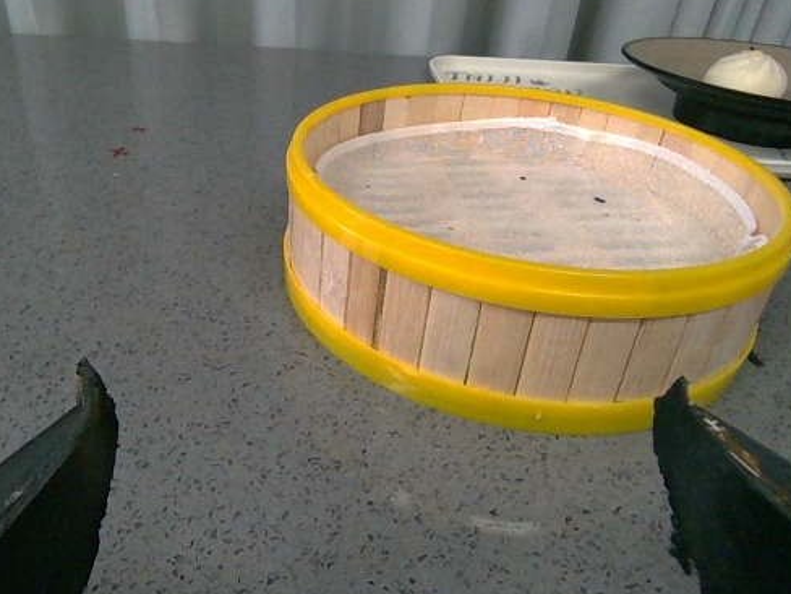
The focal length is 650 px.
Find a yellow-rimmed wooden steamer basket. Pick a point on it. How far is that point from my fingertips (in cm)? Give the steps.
Where the fingertips would meet: pixel (376, 417), depth ≈ 10.2 cm
Yellow-rimmed wooden steamer basket: pixel (503, 340), depth ≈ 21.7 cm
Ahead = object depth - fingertip depth = 21.7 - 10.2 = 11.5 cm
Right of the fingertips ≈ 5.3 cm
Down from the fingertips ≈ -0.2 cm
Total distance = √(ahead² + right² + down²) = √(11.5² + 5.3² + (-0.2)²) = 12.7 cm
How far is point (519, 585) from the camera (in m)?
0.183
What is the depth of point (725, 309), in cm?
21.8
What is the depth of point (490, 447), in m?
0.229
